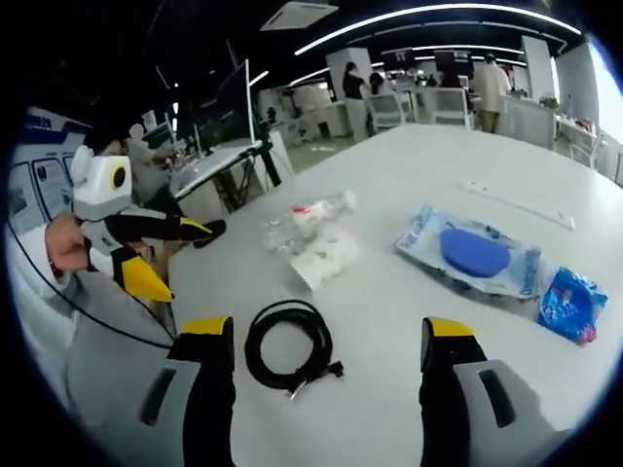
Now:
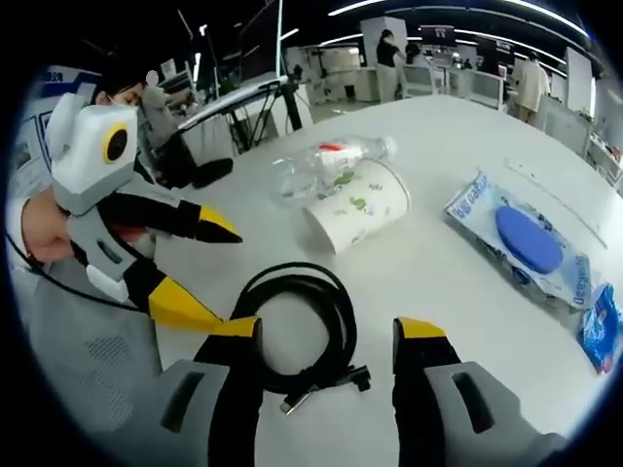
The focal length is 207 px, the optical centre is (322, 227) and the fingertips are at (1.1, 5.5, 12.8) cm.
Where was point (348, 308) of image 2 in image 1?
[322, 325]
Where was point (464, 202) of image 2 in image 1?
[410, 235]
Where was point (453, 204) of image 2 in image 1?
[400, 239]
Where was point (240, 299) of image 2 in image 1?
[250, 330]
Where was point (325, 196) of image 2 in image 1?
[298, 252]
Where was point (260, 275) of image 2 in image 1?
[261, 313]
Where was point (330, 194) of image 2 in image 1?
[301, 251]
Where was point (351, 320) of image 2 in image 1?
[326, 331]
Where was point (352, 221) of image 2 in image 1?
[319, 267]
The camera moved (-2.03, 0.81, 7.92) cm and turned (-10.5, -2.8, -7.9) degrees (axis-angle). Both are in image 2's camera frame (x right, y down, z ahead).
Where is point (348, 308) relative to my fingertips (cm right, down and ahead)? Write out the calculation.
In image 1: (322, 325)
Lens distortion: too large to triangulate
Depth ~ 13.9 cm
Right of the camera ~ 1.8 cm
Down from the camera ~ 5.9 cm
From the fingertips = (right, down, depth) - fingertips = (1.8, 5.9, 13.9) - (1.1, 5.5, 12.8) = (0.7, 0.4, 1.1) cm
Between the fingers? maybe
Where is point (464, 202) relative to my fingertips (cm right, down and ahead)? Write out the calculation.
In image 1: (410, 235)
Lens distortion: too large to triangulate
Depth ~ 19.0 cm
Right of the camera ~ 15.9 cm
Down from the camera ~ -2.7 cm
From the fingertips = (right, down, depth) - fingertips = (15.9, -2.7, 19.0) - (1.1, 5.5, 12.8) = (14.8, -8.2, 6.2) cm
Between the fingers? no
